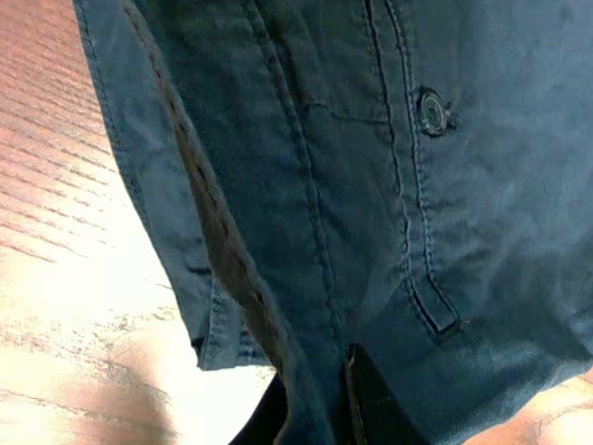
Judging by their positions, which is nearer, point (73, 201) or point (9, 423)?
point (73, 201)

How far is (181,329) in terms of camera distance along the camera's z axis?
0.669 ft

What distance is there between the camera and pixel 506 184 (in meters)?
0.20

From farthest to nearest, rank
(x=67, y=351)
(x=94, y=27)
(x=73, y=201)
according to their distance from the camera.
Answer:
(x=67, y=351) > (x=73, y=201) > (x=94, y=27)

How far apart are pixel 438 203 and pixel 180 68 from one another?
0.13 metres

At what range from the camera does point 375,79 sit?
0.581 ft

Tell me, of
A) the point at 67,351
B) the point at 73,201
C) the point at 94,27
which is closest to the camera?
the point at 94,27

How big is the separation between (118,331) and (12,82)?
0.375 ft

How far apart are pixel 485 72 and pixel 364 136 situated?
2.65 inches

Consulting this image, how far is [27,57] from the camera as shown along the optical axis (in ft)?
0.51

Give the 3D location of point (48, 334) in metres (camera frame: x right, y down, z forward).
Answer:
(-0.114, 0.052, 0.194)

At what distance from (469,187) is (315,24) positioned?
0.11 metres

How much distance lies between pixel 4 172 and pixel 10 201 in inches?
0.46

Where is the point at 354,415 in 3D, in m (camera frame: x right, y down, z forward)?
(0.009, 0.030, 0.061)

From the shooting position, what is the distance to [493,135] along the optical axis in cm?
19.6

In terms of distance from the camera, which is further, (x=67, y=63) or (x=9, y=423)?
(x=9, y=423)

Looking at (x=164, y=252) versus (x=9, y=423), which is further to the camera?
(x=9, y=423)

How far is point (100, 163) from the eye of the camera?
173 millimetres

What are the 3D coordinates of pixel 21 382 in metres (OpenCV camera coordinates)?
(-0.130, 0.076, 0.200)

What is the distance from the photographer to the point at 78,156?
171 millimetres

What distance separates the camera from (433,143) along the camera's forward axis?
19.0 centimetres

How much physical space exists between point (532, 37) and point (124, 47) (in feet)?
0.60

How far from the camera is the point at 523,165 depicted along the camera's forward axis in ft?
0.67
